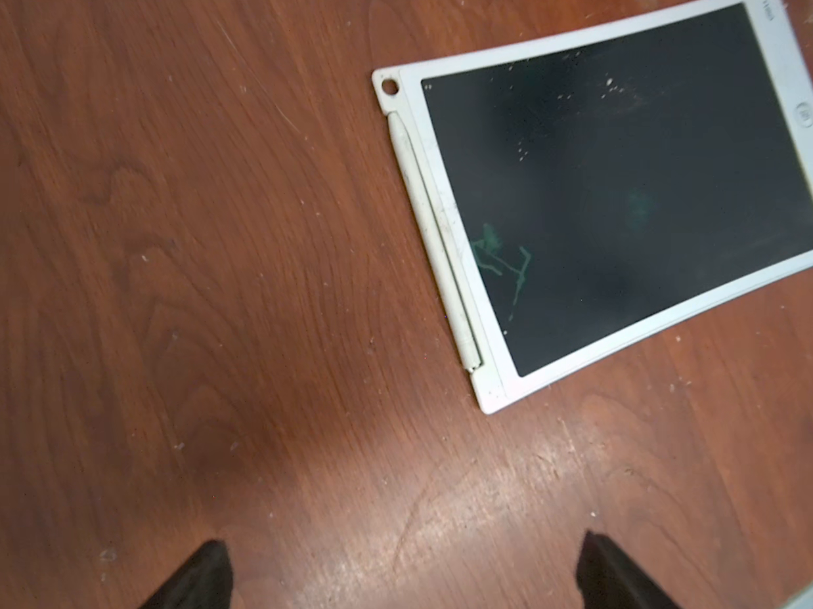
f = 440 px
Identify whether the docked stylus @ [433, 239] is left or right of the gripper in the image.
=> Right
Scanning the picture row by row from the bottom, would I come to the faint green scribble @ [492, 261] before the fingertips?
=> No
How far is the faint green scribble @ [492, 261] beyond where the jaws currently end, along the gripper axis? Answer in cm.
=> Roughly 13.5 centimetres
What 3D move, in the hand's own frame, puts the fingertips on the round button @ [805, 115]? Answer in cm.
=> Right: 23.1 centimetres, up: 6.3 centimetres, forward: 21.3 centimetres
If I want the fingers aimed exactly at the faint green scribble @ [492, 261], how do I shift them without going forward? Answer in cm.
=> Right: 4.0 centimetres, up: 0.9 centimetres
